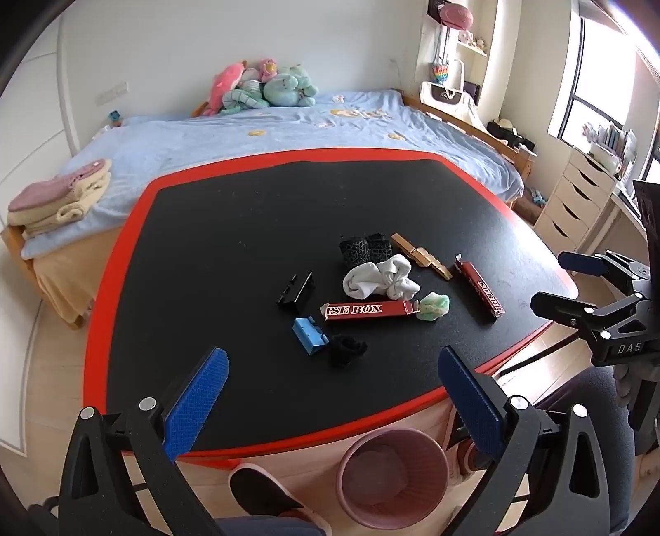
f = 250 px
Can you see whether the surface at <311, 346> or the black holder at <295, 289> is farther from the camera?

The black holder at <295, 289> is deeper.

What's the distance to the bed at <289, 128> from the camera position? Round it.

Its depth is about 33 in.

Is the separation between the green-white wad at <433, 306> and the camera under 7.1 in?

no

How much is the distance from the blue clip at <308, 335> to the white crumpled cloth at <380, 278>? Round it.

approx 3 in

Camera distance of the black wad at <347, 349>? Round it.

Looks like 8 in.

camera to the blue clip at <308, 335> distance pls
Round it.

8 in, roughly.

From where this photo was taken, how far away is the black patterned sock at <365, 248>? Round it.

Somewhere near 10 in.

how far away is the surface at <239, 360> from the bed at <289, 128>
Round it.

About 35 in.

